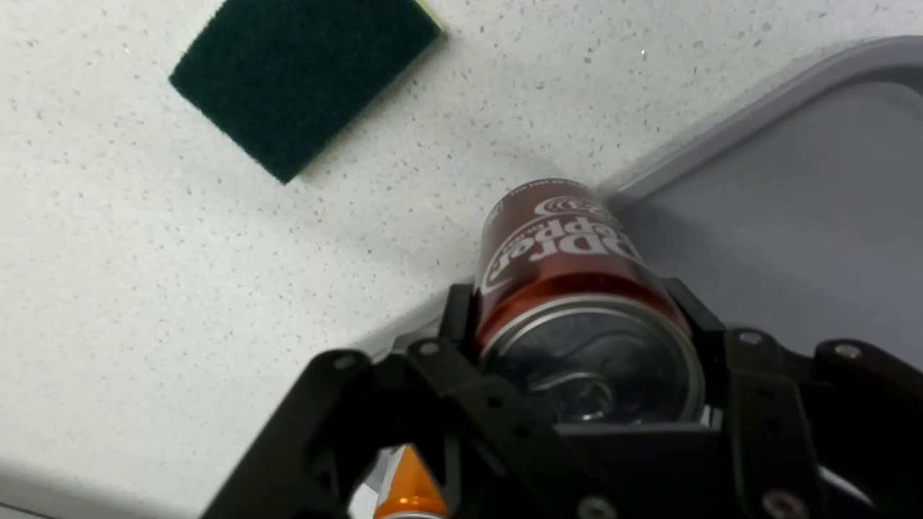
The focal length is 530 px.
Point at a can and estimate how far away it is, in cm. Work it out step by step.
Position in the image: (581, 330)
Opposite edges: (477, 301), (673, 301)
Size in the image = 673 - 477 = 196 px
Actual size ≈ 5.1 cm
Distance = focal length · actual size / size in the image = 530 · 5.1 / 196 = 13.8 cm
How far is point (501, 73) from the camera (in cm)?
24.1
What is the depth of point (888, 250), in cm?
26.5
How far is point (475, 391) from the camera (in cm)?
9.7
